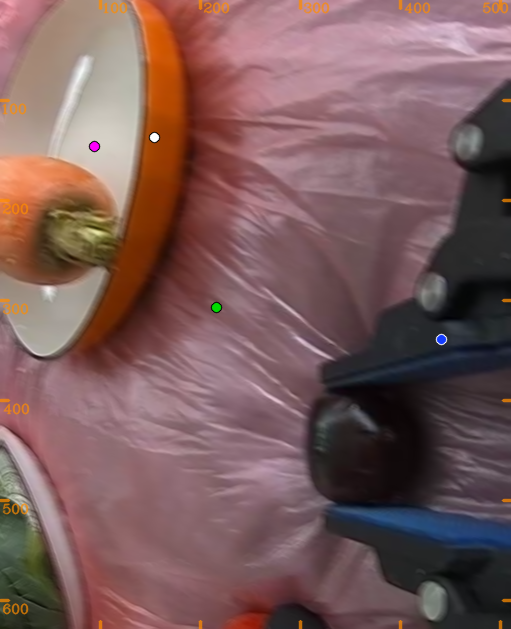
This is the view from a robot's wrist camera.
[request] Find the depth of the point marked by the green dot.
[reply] Approximately 15.0 centimeters.
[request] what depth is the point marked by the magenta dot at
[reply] Approximately 18.9 centimeters.
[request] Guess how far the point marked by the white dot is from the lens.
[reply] Approximately 14.5 centimeters.
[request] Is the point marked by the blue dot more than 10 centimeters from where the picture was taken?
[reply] No.
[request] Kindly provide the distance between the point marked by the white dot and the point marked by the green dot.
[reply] Approximately 5.6 centimeters.
